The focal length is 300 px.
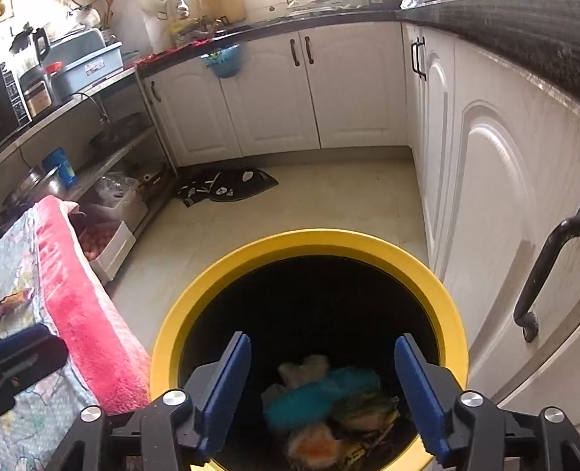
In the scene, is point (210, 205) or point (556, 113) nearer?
point (556, 113)

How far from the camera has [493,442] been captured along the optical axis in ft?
0.154

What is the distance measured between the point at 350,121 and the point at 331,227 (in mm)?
527

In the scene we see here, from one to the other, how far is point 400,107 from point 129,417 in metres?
1.364

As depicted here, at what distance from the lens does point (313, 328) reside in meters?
0.380

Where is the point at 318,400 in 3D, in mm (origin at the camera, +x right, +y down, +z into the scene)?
(33, 211, 343)

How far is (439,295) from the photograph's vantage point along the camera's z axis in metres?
0.229

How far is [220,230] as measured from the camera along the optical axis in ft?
4.187

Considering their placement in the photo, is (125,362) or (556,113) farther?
(125,362)

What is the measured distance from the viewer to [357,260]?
300mm

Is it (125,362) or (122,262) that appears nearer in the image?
(125,362)

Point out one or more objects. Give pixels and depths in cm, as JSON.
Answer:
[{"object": "green wrapper", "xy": [365, 408], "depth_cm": 33.4}, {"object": "teal cloth", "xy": [310, 398], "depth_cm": 34.7}]

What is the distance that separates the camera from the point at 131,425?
65 millimetres

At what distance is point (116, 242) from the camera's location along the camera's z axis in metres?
1.182

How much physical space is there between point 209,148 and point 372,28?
101.1 cm

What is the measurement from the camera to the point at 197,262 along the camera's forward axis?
115.8 cm

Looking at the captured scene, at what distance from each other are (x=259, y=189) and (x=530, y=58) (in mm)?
1365

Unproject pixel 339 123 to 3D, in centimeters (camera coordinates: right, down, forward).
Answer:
(21.5, -52.2, 130.7)
